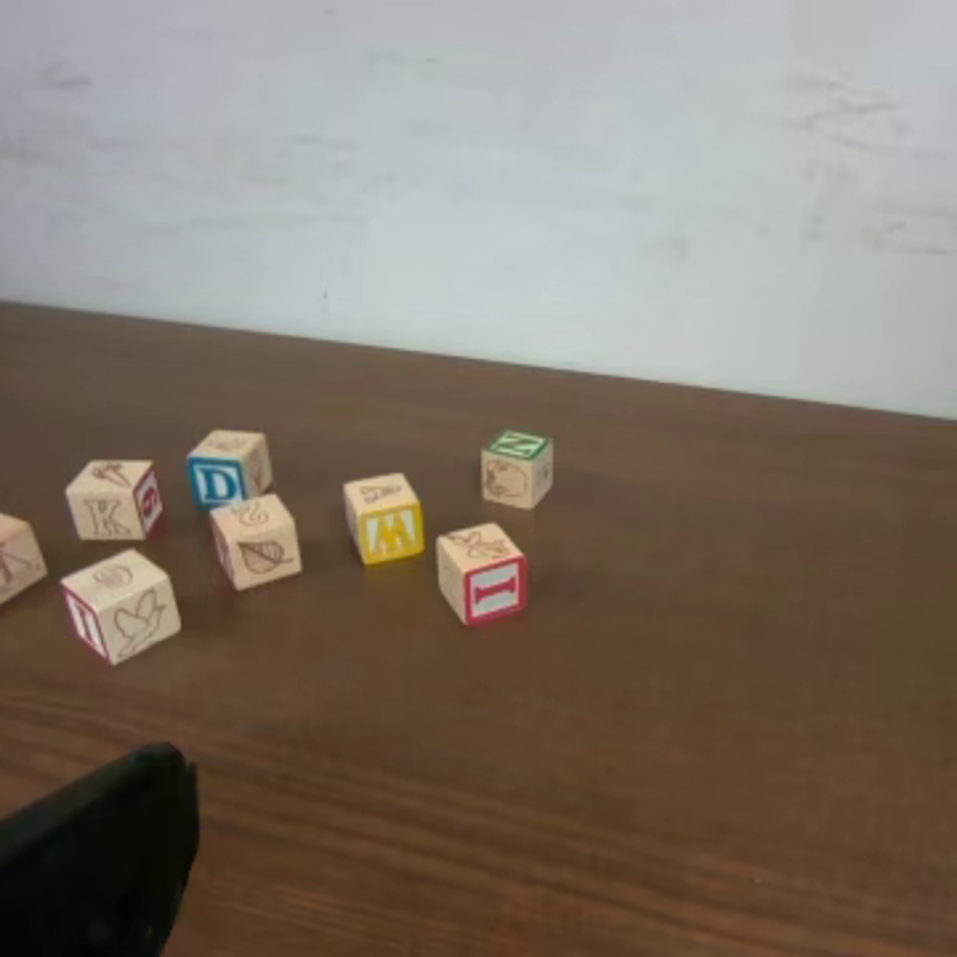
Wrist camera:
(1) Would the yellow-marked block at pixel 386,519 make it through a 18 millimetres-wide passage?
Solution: no
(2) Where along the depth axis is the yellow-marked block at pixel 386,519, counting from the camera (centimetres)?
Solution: 41.0 centimetres
